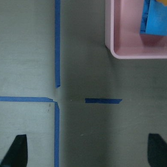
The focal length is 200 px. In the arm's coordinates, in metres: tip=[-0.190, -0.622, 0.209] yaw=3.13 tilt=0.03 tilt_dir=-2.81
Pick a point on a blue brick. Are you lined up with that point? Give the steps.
Blue brick: at (155, 19)
Where the gripper would land: (76, 82)
Gap right in the picture ≈ 0.135 m
Gap up in the picture ≈ 0.114 m
Picture right, in the arm's axes = (cos(yaw), sin(yaw)) = (cos(3.13), sin(3.13)) = (-1.000, 0.012)
Picture up, in the arm's axes = (-sin(yaw), cos(yaw)) = (-0.012, -1.000)
Move = gap right · picture right + gap up · picture up = 0.135 · (-1.000, 0.012) + 0.114 · (-0.012, -1.000) = (-0.136, -0.112) m
Target = tip + move = (-0.190, -0.622) + (-0.136, -0.112) = (-0.326, -0.734) m
Length of the move = √((-0.136)² + (-0.112)²) = 0.176 m
Lined up (within 0.02 m)? 0.176 ≥ 0.02, so no
